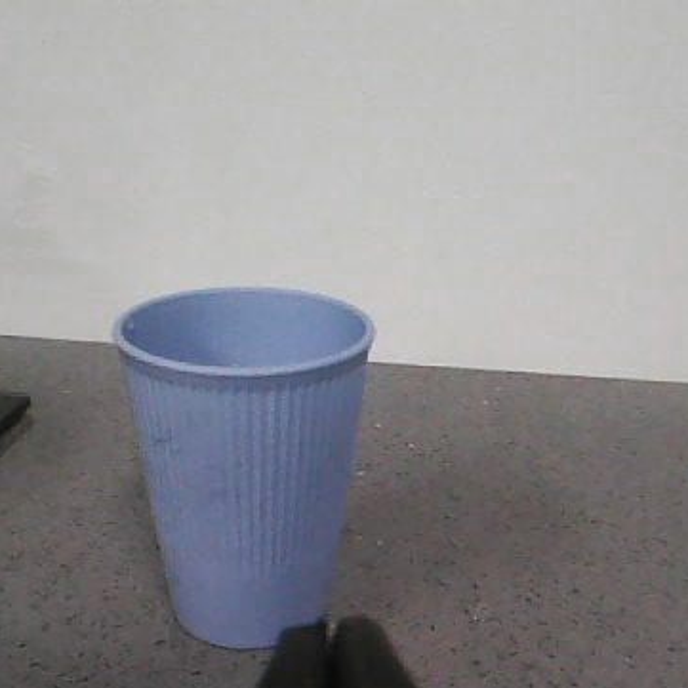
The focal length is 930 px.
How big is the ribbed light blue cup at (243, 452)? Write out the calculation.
True size ≈ 12.3 cm
Edge pixels: (243, 288), (243, 647)
Size in the image = 647 - 288 = 359 px
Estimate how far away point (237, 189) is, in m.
0.540
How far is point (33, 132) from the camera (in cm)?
53.9
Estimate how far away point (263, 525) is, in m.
0.285
